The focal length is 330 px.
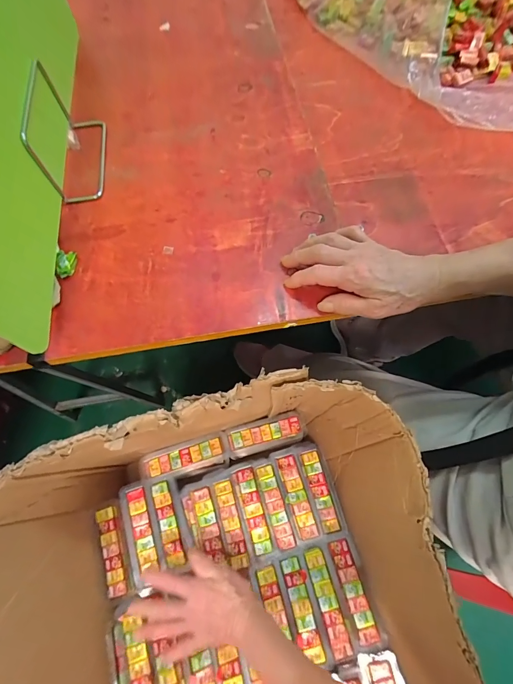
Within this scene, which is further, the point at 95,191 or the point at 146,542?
the point at 146,542

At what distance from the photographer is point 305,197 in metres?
0.418

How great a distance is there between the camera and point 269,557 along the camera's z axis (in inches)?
19.31

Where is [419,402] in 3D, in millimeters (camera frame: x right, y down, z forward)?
(232, 86, 470)

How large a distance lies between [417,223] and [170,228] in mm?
297

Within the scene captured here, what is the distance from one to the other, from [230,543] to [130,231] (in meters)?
0.457

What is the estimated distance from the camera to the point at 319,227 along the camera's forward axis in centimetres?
40.3

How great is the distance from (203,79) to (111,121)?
0.503 feet

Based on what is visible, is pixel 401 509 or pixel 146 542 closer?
pixel 401 509

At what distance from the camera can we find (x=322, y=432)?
542 millimetres

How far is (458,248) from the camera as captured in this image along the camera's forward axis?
0.382m

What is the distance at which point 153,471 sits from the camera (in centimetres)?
53.9

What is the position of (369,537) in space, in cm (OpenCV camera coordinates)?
(15.0, 25.9, 43.8)

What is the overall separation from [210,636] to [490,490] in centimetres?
38.3

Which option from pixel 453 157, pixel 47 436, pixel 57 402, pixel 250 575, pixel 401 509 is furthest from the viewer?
pixel 47 436

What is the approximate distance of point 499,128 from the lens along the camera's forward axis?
1.486ft

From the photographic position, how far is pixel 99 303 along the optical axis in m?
0.367

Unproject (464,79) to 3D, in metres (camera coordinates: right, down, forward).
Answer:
(0.297, -0.374, 0.472)

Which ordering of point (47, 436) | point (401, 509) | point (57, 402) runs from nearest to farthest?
1. point (401, 509)
2. point (57, 402)
3. point (47, 436)

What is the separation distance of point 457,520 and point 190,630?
0.357 m

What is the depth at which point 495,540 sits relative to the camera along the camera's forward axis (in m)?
0.366

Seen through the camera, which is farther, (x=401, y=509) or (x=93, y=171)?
(x=93, y=171)

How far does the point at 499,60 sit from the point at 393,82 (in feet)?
0.501
